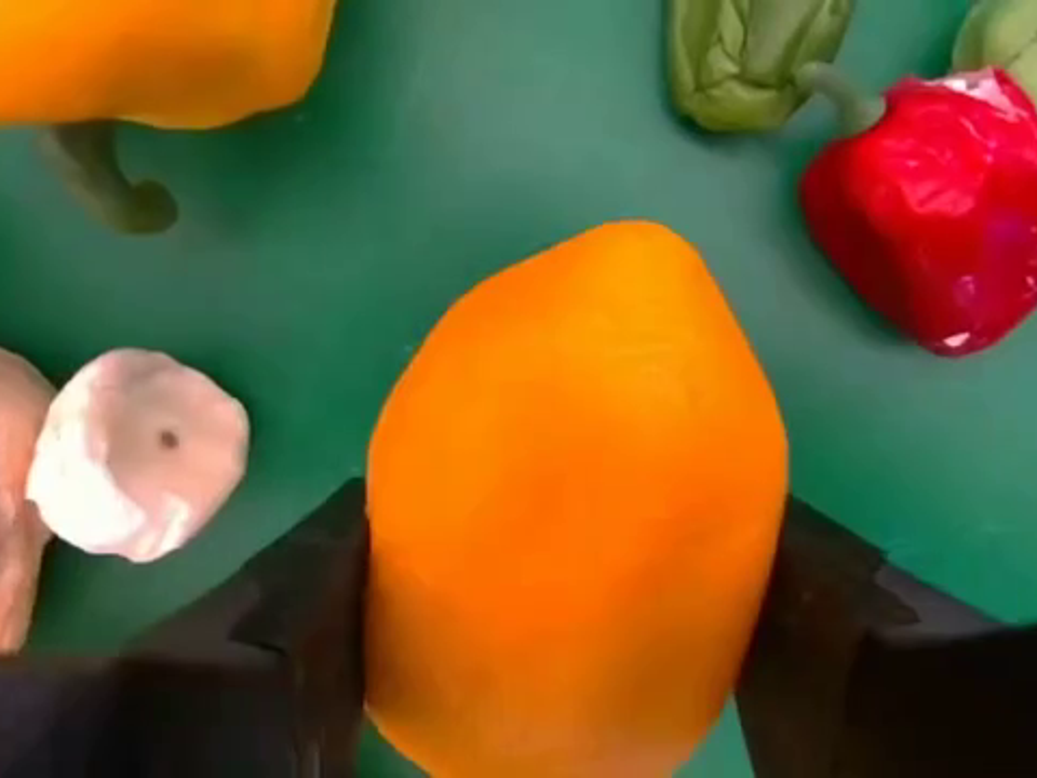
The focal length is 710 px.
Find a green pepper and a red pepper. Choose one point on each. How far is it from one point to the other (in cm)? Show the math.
Green pepper: pixel (739, 44), depth ≈ 9.7 cm
Red pepper: pixel (932, 202), depth ≈ 8.9 cm
Offset across the image ≈ 3.2 cm
Depth offset = 9.7 − 8.9 = 0.8 cm
Distance = √(offset across the image² + depth offset²) = √(3.2² + 0.8²) = 3.3 cm
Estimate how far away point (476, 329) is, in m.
0.082
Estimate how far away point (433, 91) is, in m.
0.116
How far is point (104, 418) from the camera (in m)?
0.105
